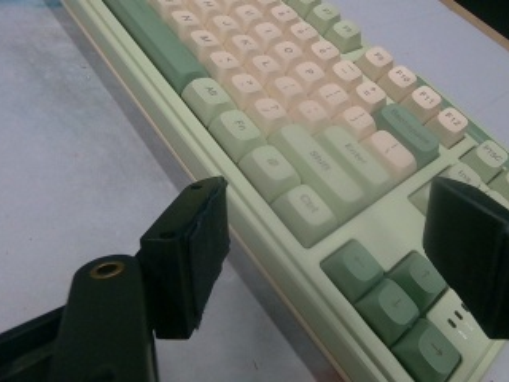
Question: Find the true width of the ctrl key seen at (x=301, y=209).
Answer: 17 millimetres

Question: Can you see whether the ctrl key seen at (x=301, y=209) or the keyboard is farther from the camera?
Answer: the keyboard

Question: Could you work out the distance between the keyboard seen at (x=285, y=107) and the ctrl key seen at (x=301, y=209)?
Answer: 60 millimetres

